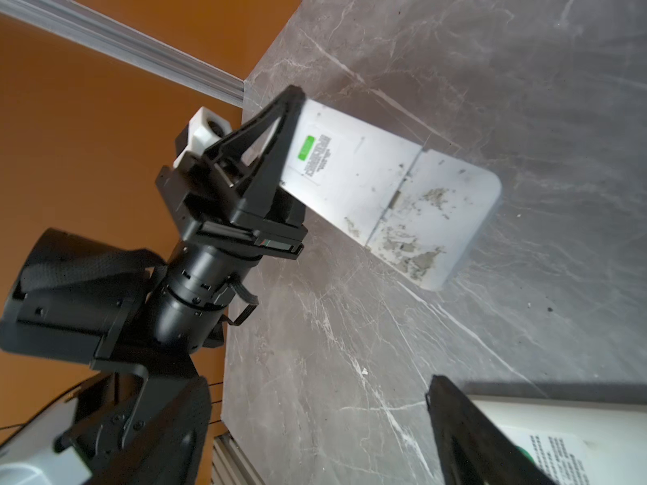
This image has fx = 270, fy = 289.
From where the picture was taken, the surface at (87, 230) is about 470mm away.
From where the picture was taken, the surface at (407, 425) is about 229mm away.
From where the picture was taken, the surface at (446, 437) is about 85mm away.
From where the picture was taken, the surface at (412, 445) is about 224mm away.
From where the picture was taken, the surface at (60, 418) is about 184mm away.
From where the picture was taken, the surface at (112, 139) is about 495mm away.
